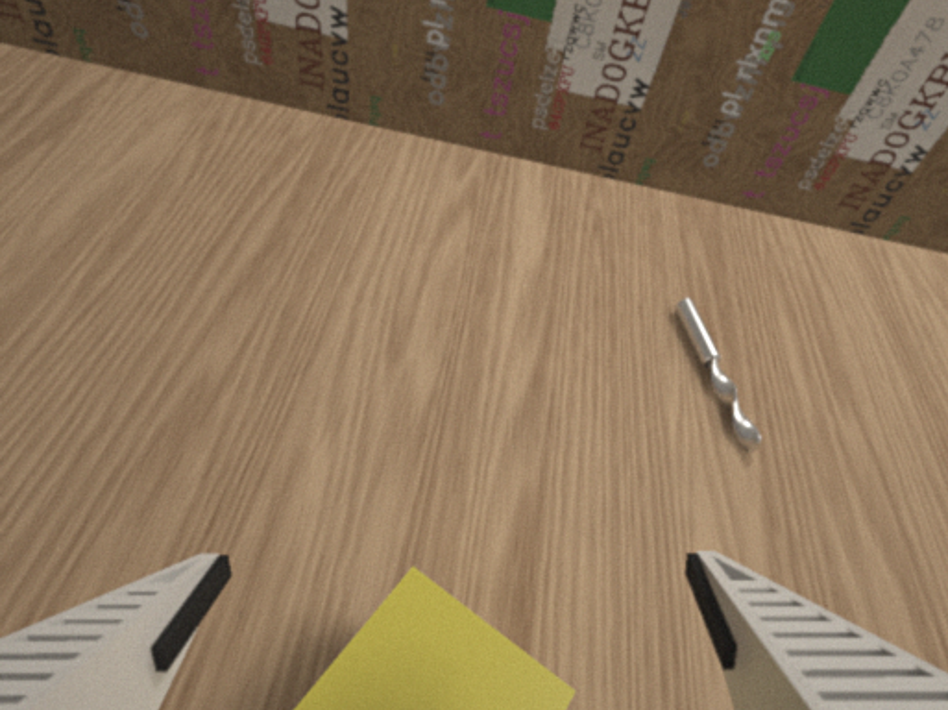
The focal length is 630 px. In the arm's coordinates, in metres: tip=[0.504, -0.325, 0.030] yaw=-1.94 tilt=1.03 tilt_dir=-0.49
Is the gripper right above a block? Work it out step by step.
Block: pixel (422, 703)
Where the gripper would land if it went straight down: (426, 666)
Gap right in the picture ≈ 0.000 m
Gap up in the picture ≈ -0.009 m
Picture right, in the arm's axes = (cos(yaw), sin(yaw)) = (cos(-1.94), sin(-1.94)) = (-0.361, -0.933)
Picture up, in the arm's axes = (-sin(yaw), cos(yaw)) = (0.933, -0.361)
Move = gap right · picture right + gap up · picture up = 0.000 · (-0.361, -0.933) + (-0.009) · (0.933, -0.361) = (-0.008, 0.003) m
Target = tip + move = (0.504, -0.325) + (-0.008, 0.003) = (0.496, -0.322) m
Distance to move = √((-0.008)² + 0.003²) = 0.009 m
Lined up (within 0.02 m)? 0.009 < 0.02, so yes
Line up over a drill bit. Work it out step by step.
Drill bit: pixel (717, 374)
Where the gripper would land if it went straight down: (426, 666)
Gap right in the picture ≈ 0.123 m
Gap up in the picture ≈ 0.138 m
Picture right, in the arm's axes = (cos(yaw), sin(yaw)) = (cos(-1.94), sin(-1.94)) = (-0.361, -0.933)
Picture up, in the arm's axes = (-sin(yaw), cos(yaw)) = (0.933, -0.361)
Move = gap right · picture right + gap up · picture up = 0.123 · (-0.361, -0.933) + 0.138 · (0.933, -0.361) = (0.084, -0.165) m
Target = tip + move = (0.504, -0.325) + (0.084, -0.165) = (0.588, -0.490) m
Distance to move = √(0.084² + (-0.165)²) = 0.185 m
Already lined up (within 0.02 m)? 0.185 ≥ 0.02, so no
